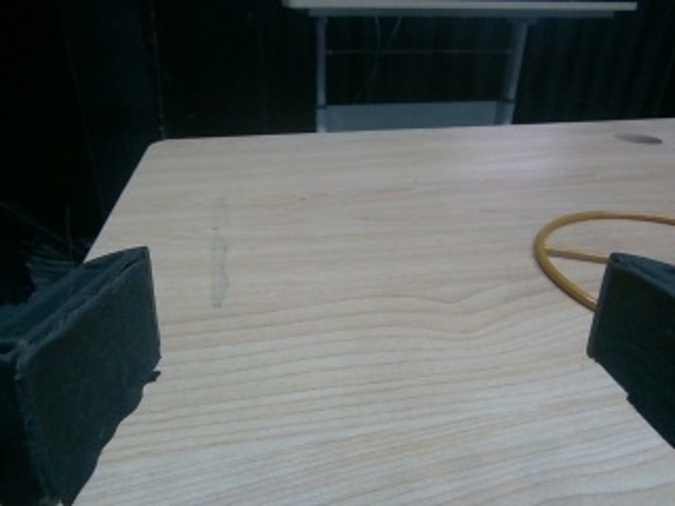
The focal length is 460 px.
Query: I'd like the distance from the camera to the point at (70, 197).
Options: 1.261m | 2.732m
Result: 1.261m
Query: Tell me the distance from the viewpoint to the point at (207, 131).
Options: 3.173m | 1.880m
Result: 1.880m
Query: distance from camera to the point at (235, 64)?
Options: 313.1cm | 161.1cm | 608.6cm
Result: 161.1cm
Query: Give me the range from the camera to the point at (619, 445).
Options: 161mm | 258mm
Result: 161mm
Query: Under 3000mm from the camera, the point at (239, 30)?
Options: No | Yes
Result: Yes
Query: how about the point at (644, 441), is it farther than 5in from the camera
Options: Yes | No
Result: Yes
